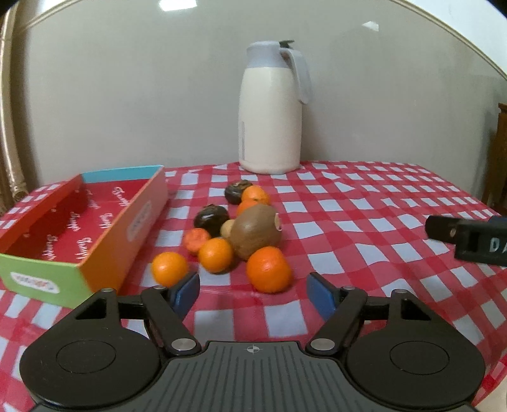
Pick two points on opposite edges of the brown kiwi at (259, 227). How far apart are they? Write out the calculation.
Physical size: about 5.0 cm
Edges: (229, 242), (279, 218)
Size in pixels = sqrt((279 - 229)^2 + (242 - 218)^2) = 55 px
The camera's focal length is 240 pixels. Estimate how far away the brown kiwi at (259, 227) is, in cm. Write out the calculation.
Depth = focal length * physical size / size in pixels = 240 * 5.0 / 55 = 21.8 cm
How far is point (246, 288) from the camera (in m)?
0.20
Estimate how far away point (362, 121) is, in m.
0.56
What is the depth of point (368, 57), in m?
0.47
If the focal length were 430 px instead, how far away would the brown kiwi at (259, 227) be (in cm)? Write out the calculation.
Depth = focal length * physical size / size in pixels = 430 * 5.0 / 55 = 39.1 cm
